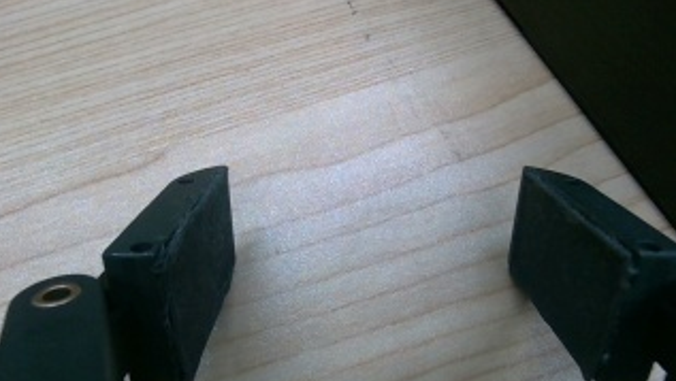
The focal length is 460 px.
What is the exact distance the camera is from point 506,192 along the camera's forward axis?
0.114 m

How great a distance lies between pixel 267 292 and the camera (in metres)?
0.102

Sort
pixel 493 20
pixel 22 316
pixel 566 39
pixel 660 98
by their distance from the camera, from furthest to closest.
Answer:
pixel 493 20, pixel 566 39, pixel 660 98, pixel 22 316

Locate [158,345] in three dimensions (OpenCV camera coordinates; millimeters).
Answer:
(-27, 23, 68)

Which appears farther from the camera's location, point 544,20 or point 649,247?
point 544,20

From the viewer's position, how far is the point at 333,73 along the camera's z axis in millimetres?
131

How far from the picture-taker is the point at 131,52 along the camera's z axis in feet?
0.439

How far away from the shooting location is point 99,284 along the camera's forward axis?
0.221 feet

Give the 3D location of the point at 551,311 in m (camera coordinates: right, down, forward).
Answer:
(0.039, 0.022, 0.082)

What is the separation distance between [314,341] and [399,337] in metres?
0.018

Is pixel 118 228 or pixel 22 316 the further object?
pixel 118 228

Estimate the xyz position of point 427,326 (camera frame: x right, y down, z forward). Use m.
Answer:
(0.019, 0.030, 0.099)

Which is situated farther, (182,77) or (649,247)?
(182,77)

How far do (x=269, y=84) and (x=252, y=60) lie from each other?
10 millimetres

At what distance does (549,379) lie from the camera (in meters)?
0.094

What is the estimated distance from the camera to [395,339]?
0.320 ft

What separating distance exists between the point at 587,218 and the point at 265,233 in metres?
0.067

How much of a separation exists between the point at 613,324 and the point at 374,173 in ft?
0.209

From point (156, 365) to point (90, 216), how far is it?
0.055 metres

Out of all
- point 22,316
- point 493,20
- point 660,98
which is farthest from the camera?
point 493,20

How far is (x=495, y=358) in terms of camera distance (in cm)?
9.6

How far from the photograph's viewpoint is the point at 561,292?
3.11 inches

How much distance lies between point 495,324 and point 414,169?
42mm
